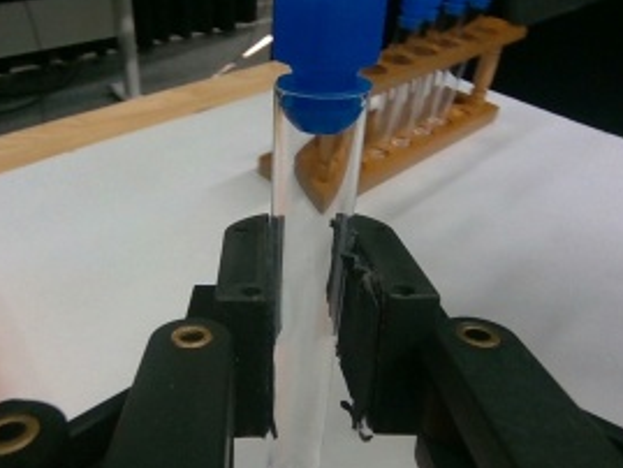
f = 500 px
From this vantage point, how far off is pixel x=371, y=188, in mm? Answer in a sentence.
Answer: The estimated depth of pixel x=371, y=188 from the camera is 377 mm.
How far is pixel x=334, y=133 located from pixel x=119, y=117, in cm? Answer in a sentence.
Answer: The 3D distance between pixel x=334, y=133 and pixel x=119, y=117 comes to 45.5 cm.
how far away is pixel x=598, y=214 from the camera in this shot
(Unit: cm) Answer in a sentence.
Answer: The estimated depth of pixel x=598, y=214 from the camera is 38.4 cm.
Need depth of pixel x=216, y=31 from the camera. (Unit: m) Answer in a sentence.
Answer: Along the camera's viewing axis, pixel x=216, y=31 is 2.548 m out.
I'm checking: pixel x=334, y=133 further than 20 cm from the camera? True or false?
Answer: false
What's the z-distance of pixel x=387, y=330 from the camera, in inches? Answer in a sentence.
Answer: The camera sees pixel x=387, y=330 at a depth of 2.7 in.
